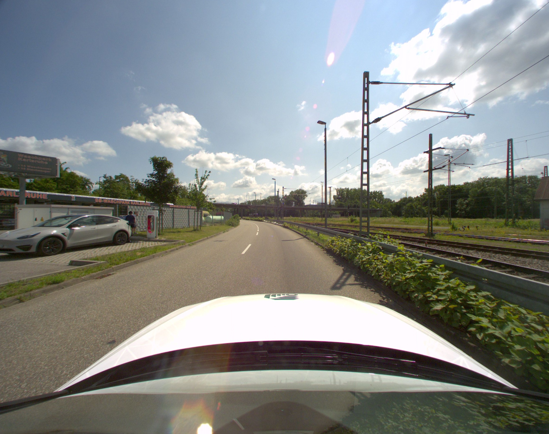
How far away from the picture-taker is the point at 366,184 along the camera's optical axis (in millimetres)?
8547

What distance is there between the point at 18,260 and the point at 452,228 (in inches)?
1389

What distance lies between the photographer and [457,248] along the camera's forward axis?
11.3 metres

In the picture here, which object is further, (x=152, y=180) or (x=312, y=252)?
(x=152, y=180)

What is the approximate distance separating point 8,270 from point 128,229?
18.4 feet

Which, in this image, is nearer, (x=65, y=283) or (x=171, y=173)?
(x=65, y=283)

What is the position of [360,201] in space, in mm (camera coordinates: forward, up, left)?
(8545, 606, -3403)

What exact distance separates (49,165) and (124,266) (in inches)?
496

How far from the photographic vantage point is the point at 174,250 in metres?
9.74

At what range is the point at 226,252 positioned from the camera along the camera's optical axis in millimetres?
8941

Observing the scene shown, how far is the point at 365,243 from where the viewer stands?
218 inches

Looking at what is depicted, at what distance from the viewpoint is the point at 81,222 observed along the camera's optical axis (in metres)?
9.56

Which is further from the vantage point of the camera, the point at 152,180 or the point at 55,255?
the point at 152,180

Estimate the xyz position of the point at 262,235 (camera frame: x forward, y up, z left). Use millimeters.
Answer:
(16991, -1578, 1351)

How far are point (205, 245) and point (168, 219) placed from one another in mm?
10882

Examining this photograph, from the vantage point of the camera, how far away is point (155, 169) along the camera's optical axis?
14528 mm

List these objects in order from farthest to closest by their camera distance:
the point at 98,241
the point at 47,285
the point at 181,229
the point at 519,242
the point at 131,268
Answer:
1. the point at 181,229
2. the point at 519,242
3. the point at 98,241
4. the point at 131,268
5. the point at 47,285

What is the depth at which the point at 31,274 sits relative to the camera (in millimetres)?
5505

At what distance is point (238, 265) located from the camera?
21.6ft

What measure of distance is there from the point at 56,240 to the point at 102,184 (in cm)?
6475

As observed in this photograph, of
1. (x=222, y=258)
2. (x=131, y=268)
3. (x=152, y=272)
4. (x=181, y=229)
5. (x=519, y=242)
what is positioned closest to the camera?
(x=152, y=272)

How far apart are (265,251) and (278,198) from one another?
50.2m

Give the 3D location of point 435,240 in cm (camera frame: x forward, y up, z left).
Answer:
(1422, -168, -1084)
